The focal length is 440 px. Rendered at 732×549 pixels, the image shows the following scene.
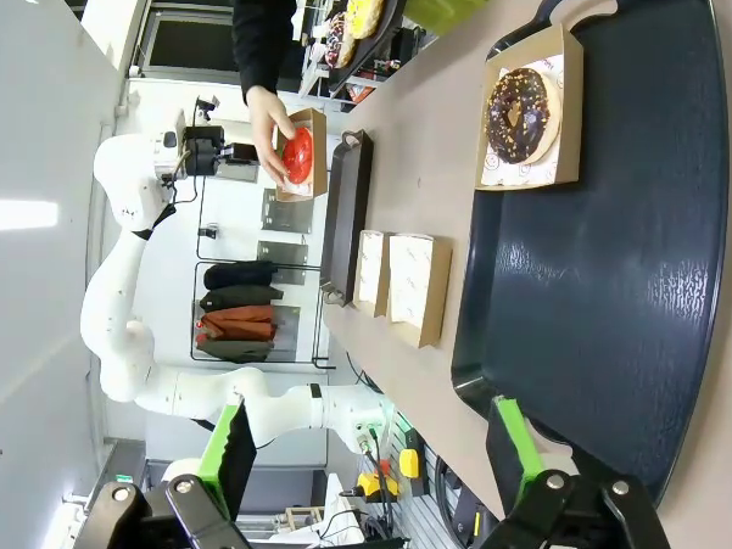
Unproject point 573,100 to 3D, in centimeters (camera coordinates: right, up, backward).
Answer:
(17.0, 14.4, -31.8)

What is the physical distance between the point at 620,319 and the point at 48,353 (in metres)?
3.599

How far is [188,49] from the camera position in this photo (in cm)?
396.4

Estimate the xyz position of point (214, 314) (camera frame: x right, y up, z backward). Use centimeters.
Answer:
(-142.8, -37.5, -400.1)

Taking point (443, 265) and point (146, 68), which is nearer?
point (443, 265)

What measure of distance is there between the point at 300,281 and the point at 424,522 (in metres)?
3.767

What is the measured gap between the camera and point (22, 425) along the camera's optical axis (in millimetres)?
2200

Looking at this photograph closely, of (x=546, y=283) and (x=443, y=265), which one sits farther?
(x=443, y=265)

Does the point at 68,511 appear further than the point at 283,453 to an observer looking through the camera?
No

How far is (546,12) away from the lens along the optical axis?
0.336 m

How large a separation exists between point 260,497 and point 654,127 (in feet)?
17.105

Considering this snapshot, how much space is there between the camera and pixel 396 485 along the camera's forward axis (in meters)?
0.975

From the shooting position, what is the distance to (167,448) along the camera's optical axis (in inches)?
167.36

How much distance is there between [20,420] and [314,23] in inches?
136.94

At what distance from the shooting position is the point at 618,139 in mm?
292

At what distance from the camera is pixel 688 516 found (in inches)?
7.77

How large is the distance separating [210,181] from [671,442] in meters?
4.402

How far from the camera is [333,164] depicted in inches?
46.10

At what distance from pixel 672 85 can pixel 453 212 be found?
34.2 cm

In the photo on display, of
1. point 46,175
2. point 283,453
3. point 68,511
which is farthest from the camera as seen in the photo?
point 283,453

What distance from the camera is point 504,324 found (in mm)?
426

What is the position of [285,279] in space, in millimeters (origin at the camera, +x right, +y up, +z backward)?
(-815, -47, -4434)

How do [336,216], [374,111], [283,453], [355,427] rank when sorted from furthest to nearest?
1. [283,453]
2. [336,216]
3. [355,427]
4. [374,111]
